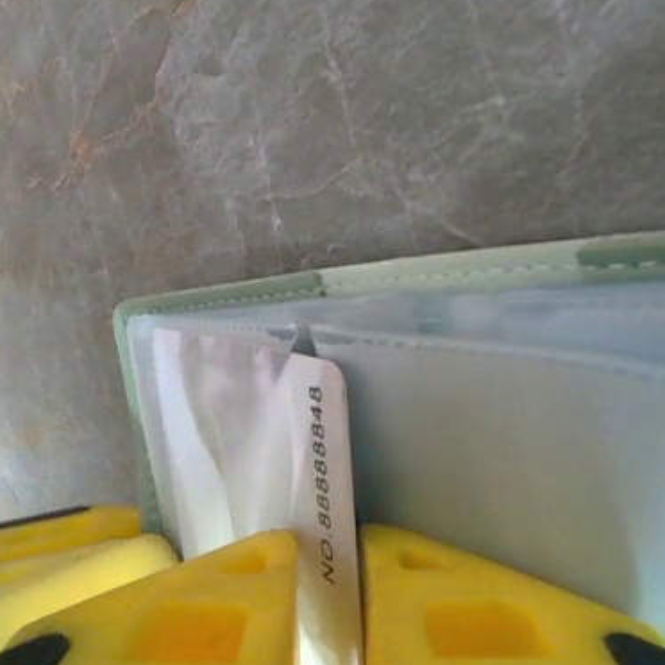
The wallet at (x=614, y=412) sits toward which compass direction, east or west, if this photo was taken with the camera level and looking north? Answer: East
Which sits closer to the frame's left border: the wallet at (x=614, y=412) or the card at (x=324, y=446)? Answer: The card
